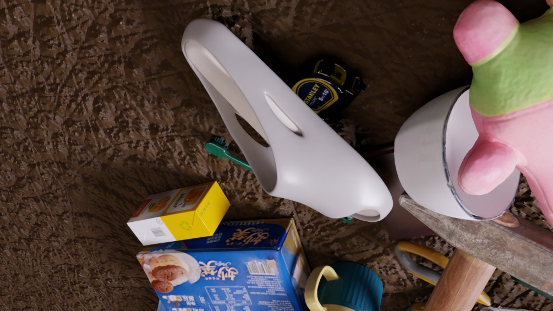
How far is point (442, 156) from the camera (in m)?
0.408
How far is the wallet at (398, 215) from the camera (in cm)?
53.2
